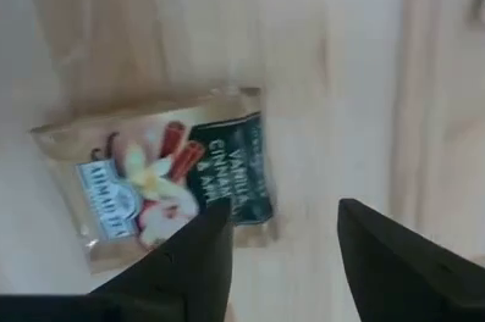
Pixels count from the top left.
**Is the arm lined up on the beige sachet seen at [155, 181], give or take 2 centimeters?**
no

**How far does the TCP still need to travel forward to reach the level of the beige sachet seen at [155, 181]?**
1.1 inches

